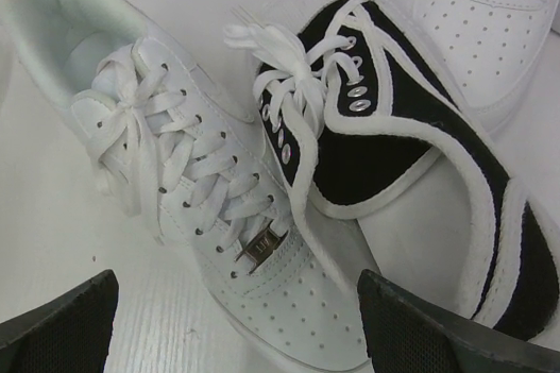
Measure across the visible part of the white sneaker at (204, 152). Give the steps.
Real size ≈ 7.8 cm
Endpoints: (139, 213), (247, 114)
Size in the image = √((247 − 139)² + (213 − 114)²) = 147 px
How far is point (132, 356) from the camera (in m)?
0.258
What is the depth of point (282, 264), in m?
0.195
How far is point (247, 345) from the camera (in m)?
0.252
